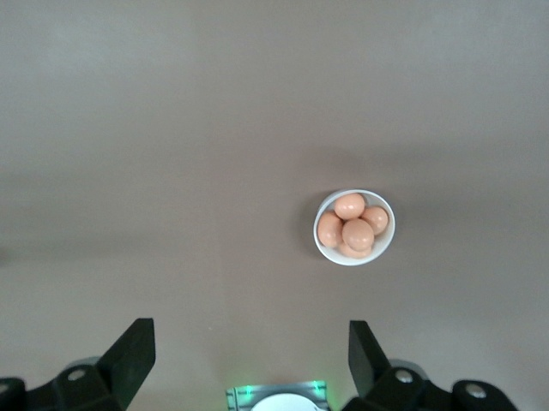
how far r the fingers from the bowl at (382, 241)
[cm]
36.6 centimeters
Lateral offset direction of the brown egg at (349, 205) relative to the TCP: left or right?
right
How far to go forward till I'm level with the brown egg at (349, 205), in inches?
11.8 inches
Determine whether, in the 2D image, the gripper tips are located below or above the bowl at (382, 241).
below
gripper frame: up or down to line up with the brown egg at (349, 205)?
up
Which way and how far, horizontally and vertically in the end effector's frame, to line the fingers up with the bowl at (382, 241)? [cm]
17.0 centimeters right, then 3.0 centimeters down
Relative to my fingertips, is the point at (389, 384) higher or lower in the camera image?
lower
